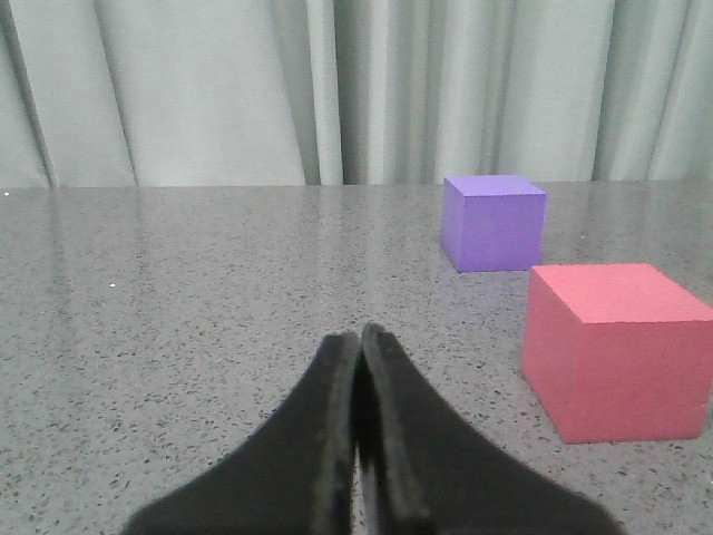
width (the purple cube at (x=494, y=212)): 8 centimeters.
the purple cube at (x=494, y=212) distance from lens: 39 centimeters.
